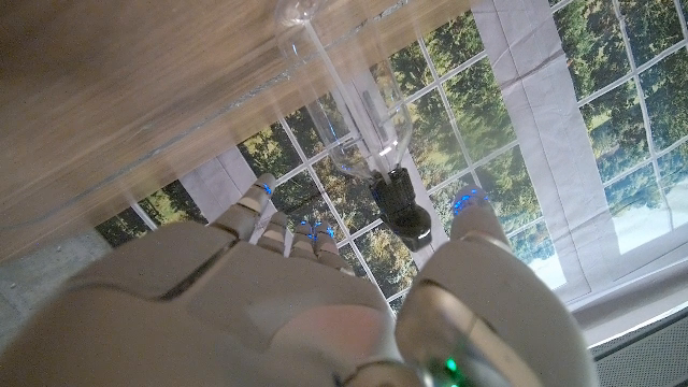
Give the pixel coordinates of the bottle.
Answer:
(349, 102)

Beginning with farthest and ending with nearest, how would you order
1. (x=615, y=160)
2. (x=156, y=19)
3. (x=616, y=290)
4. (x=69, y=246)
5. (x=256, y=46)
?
(x=616, y=290)
(x=615, y=160)
(x=69, y=246)
(x=256, y=46)
(x=156, y=19)

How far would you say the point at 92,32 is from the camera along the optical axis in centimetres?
9.6

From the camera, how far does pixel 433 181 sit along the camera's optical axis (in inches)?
22.41

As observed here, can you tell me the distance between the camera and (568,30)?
506 mm

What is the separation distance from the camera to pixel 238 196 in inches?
21.91

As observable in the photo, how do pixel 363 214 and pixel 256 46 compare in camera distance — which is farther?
pixel 363 214

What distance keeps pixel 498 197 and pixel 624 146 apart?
30.1cm

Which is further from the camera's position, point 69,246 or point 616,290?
point 616,290

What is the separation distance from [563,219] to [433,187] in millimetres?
343

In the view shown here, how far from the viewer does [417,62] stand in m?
0.51

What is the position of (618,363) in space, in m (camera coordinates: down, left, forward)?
(0.681, -1.234, 1.101)

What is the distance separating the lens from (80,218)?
0.39m

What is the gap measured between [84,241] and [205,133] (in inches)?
18.11

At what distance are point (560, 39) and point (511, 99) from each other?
0.468 ft

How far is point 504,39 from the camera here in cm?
50.6

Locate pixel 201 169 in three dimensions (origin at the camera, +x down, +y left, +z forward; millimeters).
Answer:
(-68, 327, 538)

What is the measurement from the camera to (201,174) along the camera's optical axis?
0.54m
